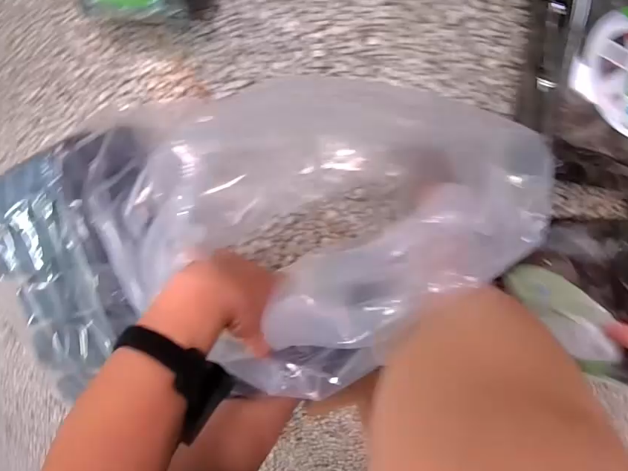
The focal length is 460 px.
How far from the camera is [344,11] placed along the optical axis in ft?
1.556

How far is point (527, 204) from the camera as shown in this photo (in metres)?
0.323

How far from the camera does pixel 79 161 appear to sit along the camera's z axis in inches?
16.38

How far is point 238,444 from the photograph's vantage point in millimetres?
431

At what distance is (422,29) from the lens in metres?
0.465

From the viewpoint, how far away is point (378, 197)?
1.797ft

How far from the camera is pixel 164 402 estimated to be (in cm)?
27.6

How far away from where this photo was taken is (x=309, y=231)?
1.904 feet

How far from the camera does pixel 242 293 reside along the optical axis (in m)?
0.384
